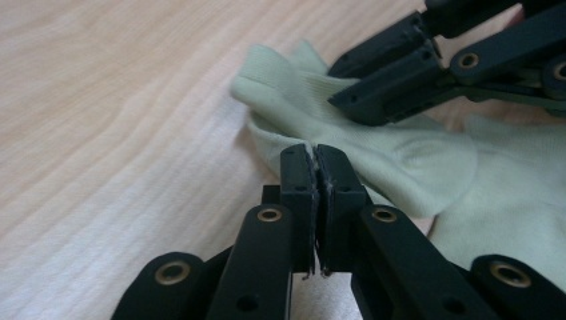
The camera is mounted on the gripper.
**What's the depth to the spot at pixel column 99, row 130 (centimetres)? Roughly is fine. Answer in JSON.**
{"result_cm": 12}

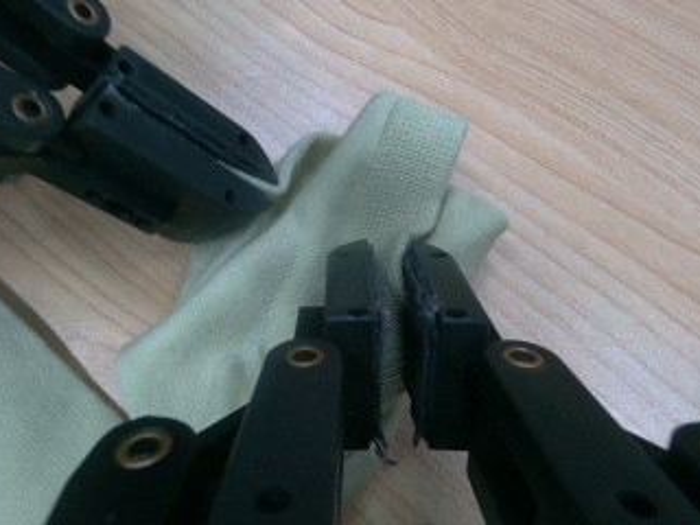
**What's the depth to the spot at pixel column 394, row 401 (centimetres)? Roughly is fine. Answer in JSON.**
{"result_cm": 9}

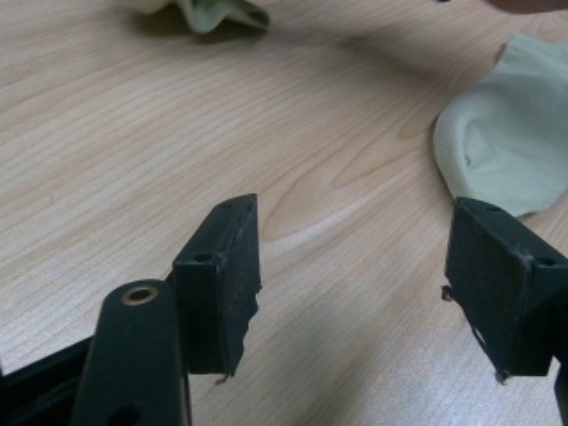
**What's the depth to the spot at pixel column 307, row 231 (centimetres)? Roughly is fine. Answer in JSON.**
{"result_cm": 15}

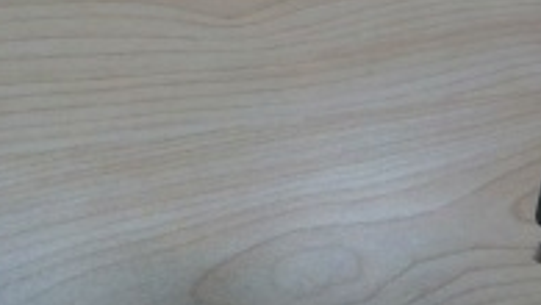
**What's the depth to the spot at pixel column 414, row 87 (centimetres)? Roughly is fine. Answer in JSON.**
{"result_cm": 21}

